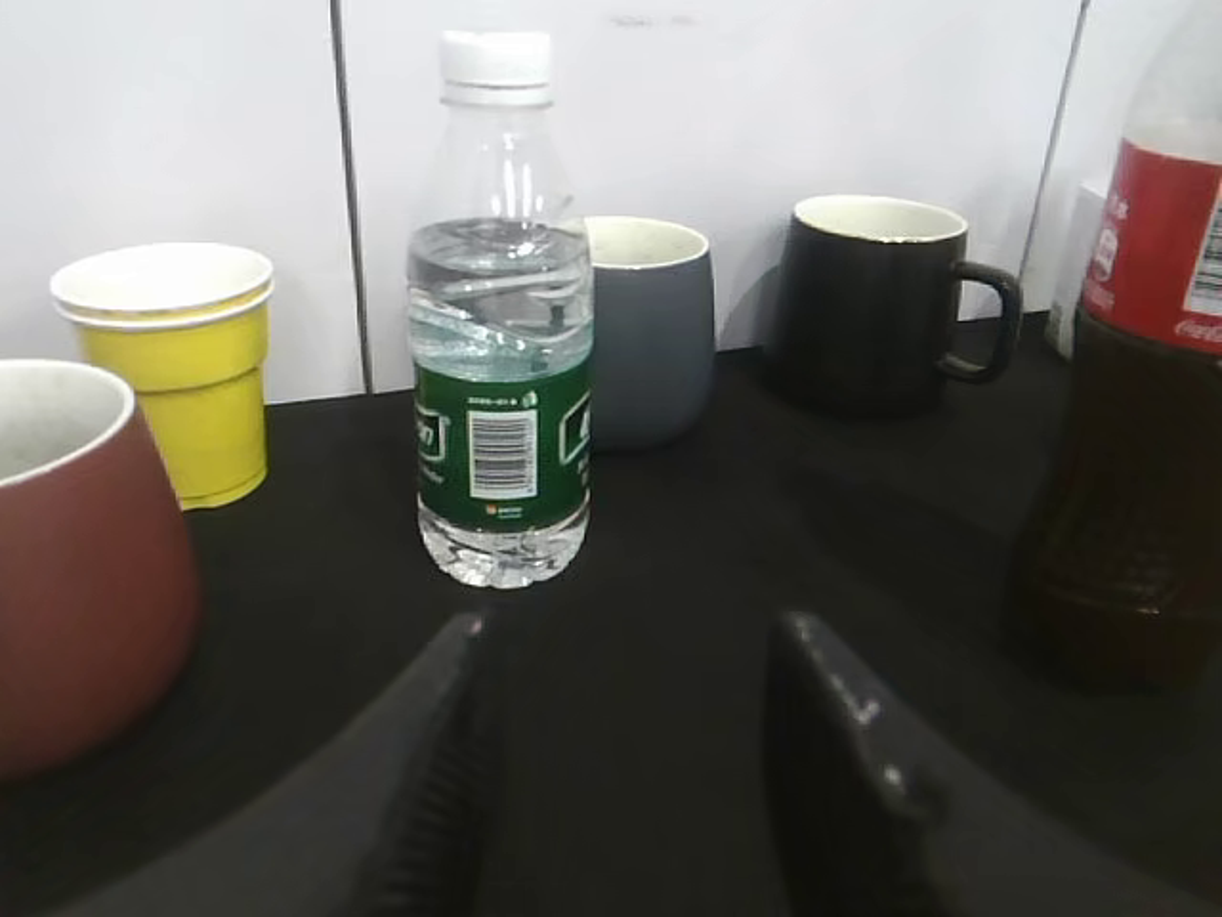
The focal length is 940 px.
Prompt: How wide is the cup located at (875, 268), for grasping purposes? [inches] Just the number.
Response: 4.1

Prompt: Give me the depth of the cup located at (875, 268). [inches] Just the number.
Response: 16.1

